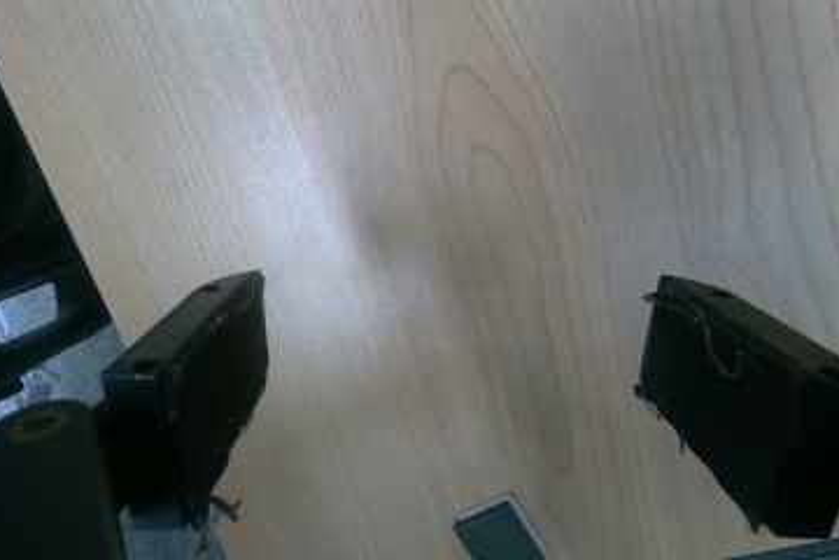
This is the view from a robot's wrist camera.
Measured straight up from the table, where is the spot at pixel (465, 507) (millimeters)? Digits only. 0
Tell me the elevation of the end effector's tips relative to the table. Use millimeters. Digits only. 37
